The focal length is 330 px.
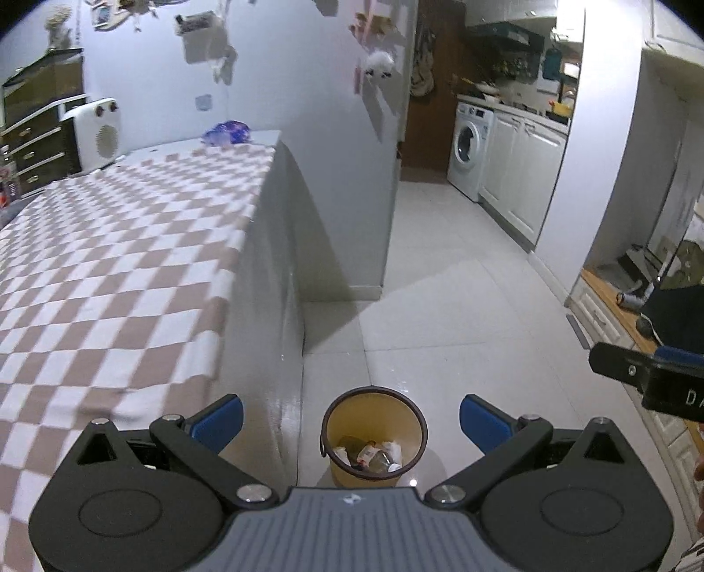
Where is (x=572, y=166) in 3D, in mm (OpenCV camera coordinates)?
(1192, -842, 1335)

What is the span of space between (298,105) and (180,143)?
411mm

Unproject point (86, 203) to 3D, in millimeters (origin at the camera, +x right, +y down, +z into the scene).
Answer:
(-559, -249, 488)

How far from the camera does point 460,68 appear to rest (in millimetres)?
2355

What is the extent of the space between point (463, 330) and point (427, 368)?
293 millimetres

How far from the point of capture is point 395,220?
2145 mm

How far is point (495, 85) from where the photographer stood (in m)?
2.409

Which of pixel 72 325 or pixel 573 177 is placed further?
pixel 573 177

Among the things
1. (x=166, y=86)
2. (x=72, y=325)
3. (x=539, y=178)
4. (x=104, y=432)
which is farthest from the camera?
(x=539, y=178)

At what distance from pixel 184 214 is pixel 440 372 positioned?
103.4 centimetres

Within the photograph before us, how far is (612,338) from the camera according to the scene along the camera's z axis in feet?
3.948

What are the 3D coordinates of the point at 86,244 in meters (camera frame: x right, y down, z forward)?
(-0.391, -0.113, 0.355)

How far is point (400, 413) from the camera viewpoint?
82.1cm

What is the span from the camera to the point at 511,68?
207.4 centimetres

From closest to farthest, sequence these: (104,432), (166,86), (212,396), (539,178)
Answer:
(104,432)
(212,396)
(166,86)
(539,178)

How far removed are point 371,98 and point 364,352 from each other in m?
0.927

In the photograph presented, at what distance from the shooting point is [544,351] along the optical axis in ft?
4.245

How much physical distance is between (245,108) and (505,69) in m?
2.767

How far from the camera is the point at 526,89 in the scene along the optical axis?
2.066m

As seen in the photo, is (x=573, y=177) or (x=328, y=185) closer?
(x=328, y=185)

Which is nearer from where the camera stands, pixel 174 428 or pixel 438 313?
pixel 174 428

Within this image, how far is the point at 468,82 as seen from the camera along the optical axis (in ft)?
7.747

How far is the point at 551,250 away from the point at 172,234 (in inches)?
75.13
